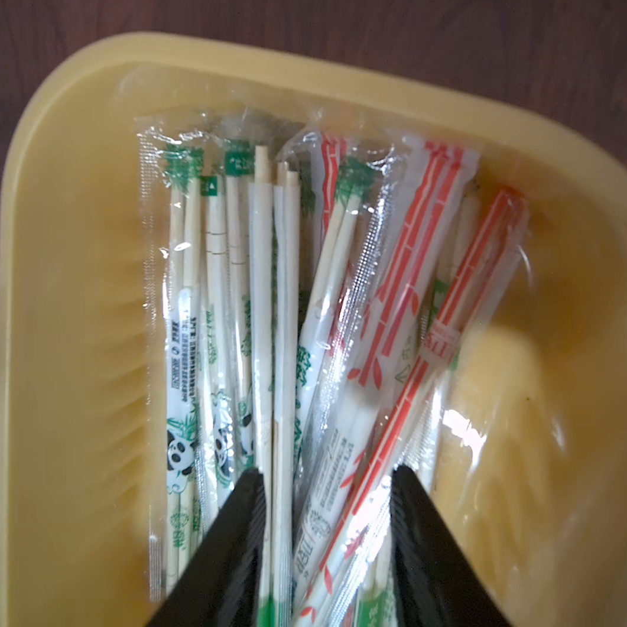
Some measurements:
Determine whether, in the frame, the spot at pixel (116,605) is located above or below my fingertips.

In the frame, the spot at pixel (116,605) is below the fingertips.

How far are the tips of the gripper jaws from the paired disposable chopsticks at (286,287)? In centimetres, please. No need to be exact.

Distance is 6cm.

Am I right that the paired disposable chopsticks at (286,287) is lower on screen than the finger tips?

No.

